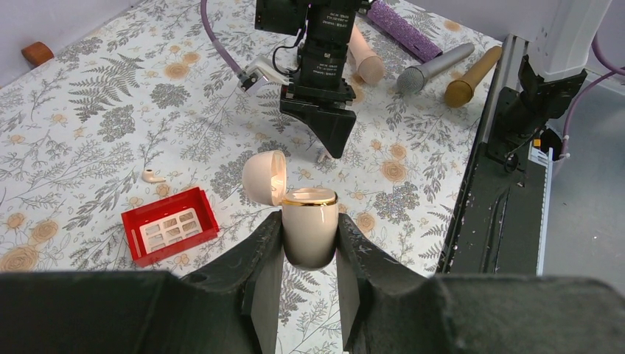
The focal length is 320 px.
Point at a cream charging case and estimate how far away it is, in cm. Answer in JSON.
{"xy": [309, 204], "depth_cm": 11.6}
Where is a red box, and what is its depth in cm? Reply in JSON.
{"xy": [139, 217], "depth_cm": 39.7}
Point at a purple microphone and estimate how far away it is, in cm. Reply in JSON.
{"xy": [385, 18], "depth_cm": 67.0}
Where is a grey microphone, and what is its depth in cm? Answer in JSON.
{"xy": [413, 79], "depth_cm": 57.4}
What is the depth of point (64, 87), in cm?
50.3
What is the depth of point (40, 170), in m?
0.429
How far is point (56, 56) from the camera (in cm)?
53.3
